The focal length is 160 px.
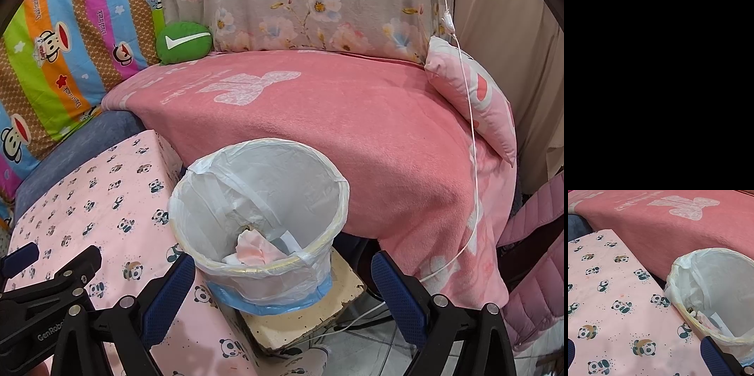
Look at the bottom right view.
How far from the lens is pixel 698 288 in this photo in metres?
0.42

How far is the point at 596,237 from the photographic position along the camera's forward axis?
18.39 inches

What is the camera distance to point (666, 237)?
469mm

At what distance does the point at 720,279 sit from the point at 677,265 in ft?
0.55

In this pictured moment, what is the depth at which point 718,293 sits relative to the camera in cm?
45.5

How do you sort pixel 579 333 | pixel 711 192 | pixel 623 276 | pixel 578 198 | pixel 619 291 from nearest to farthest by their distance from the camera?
pixel 579 333
pixel 619 291
pixel 623 276
pixel 711 192
pixel 578 198

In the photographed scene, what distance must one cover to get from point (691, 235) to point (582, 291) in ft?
1.04

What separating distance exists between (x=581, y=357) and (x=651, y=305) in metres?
0.15

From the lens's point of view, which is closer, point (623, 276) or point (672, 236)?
point (623, 276)

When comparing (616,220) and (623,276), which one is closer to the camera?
(623,276)

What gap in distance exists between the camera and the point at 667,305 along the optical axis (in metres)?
0.27

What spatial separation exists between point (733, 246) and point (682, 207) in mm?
243

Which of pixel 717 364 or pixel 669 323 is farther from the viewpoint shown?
pixel 669 323

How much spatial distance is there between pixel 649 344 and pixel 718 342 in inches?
4.11

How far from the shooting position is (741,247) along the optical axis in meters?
0.36

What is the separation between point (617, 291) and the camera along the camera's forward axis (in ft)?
0.98

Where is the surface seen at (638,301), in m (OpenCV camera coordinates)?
(-0.041, 0.034, 0.279)

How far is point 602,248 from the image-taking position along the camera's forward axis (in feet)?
1.34

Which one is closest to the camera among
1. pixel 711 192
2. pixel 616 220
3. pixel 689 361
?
pixel 689 361

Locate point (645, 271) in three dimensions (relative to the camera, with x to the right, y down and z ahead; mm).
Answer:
(-34, -26, 340)

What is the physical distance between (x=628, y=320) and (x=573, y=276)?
19.3 centimetres

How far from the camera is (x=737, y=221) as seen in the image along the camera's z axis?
1.456 ft

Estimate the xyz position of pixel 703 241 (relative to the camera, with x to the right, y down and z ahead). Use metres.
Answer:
(0.118, -0.115, 0.411)
